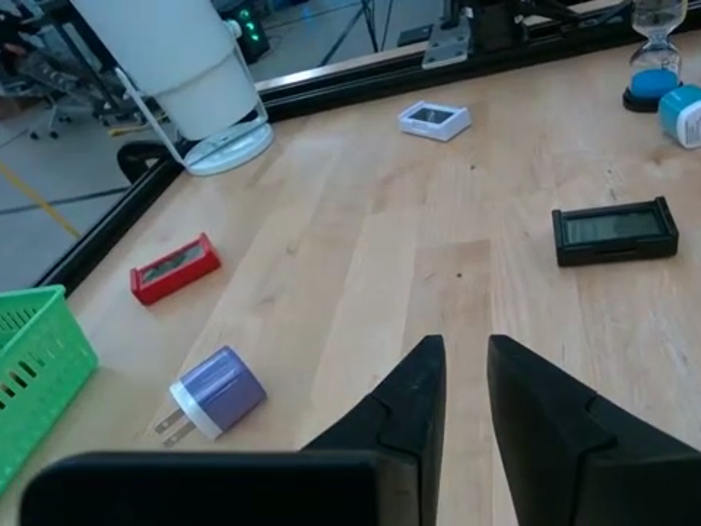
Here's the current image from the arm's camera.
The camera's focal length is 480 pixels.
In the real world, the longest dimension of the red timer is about 6.3 centimeters.
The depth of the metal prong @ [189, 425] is 24.4 centimeters.
